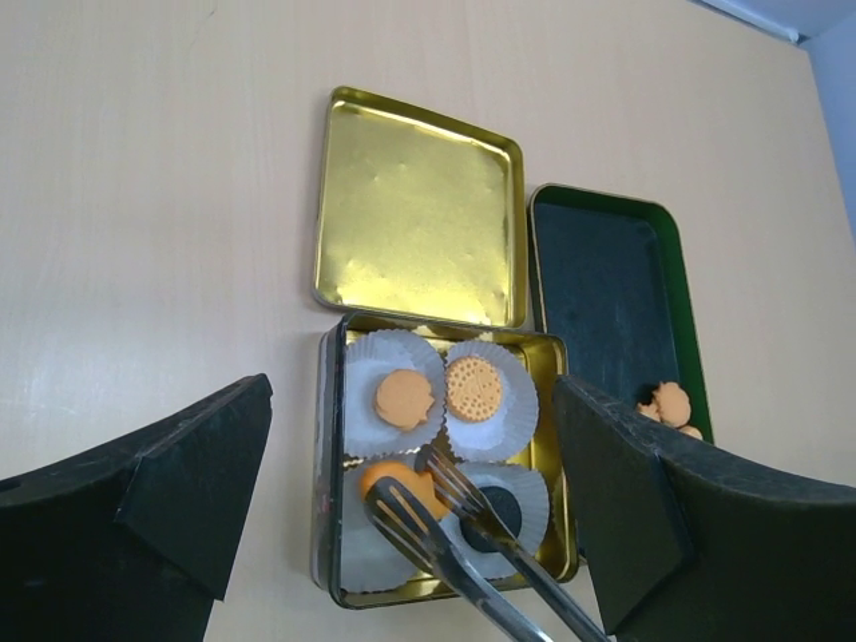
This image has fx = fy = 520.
<question>Relative to the paper cup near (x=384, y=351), is the gripper on the left side?
A) No B) Yes</question>
<answer>A</answer>
<question>In the camera image, which side of the tan cookie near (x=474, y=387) is the hand on: right or left?
A) right B) left</question>
<answer>B</answer>
